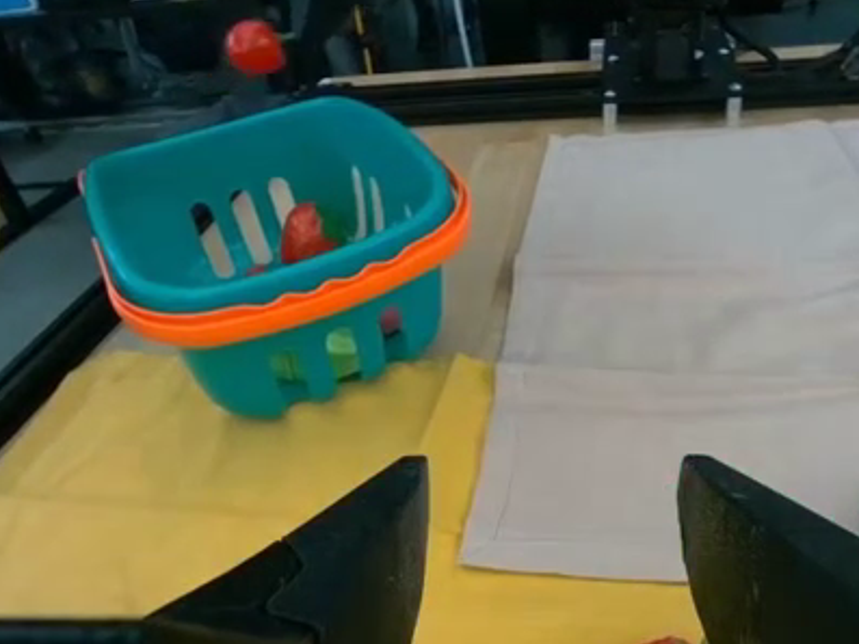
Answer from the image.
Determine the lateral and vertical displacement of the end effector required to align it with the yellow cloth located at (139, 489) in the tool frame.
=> left: 177mm, then down: 110mm
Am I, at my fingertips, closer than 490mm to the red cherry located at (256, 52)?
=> yep
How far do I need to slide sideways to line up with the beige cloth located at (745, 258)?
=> right: 141mm
